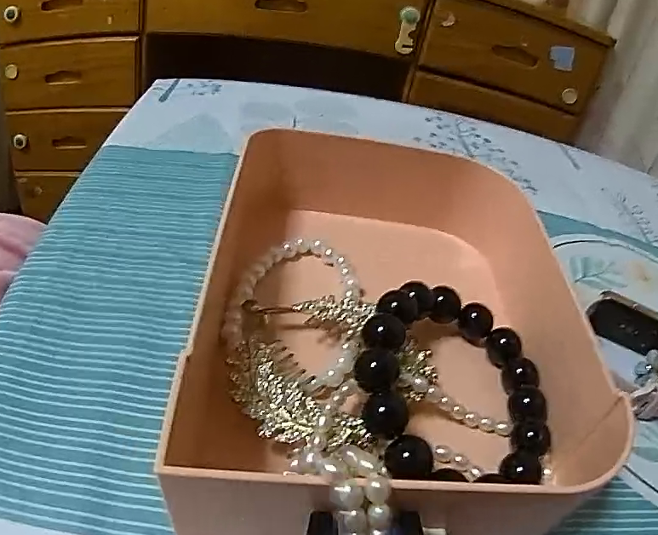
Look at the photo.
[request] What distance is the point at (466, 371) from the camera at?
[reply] It's roughly 0.197 meters from the lens.
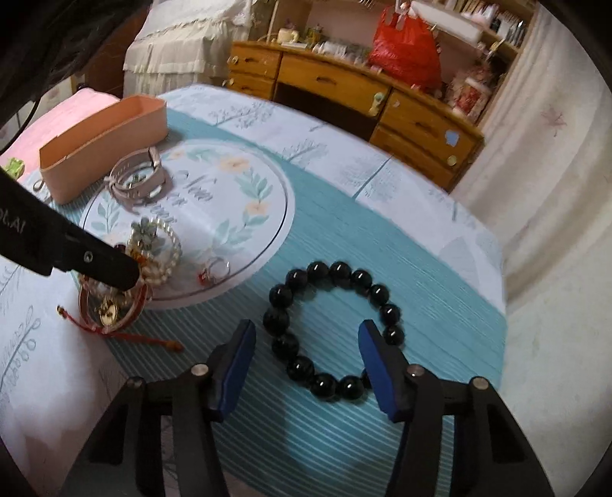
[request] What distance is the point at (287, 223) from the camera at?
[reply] It's roughly 0.180 meters from the lens.
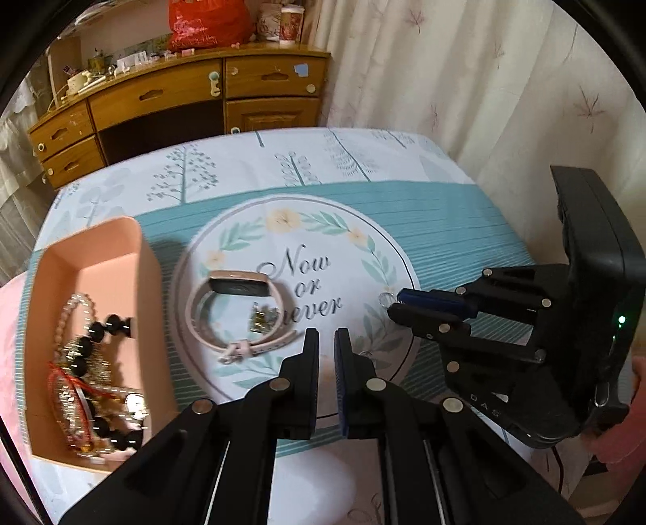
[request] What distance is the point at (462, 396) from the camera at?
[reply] It's roughly 0.101 meters from the lens.
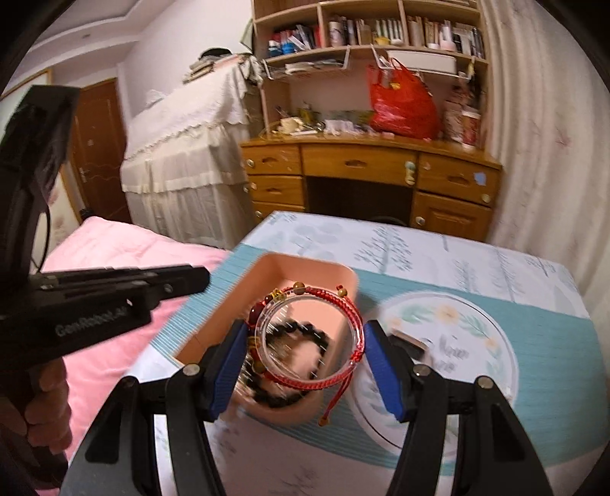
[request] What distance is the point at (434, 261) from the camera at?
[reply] It's roughly 0.314 meters from the lens.
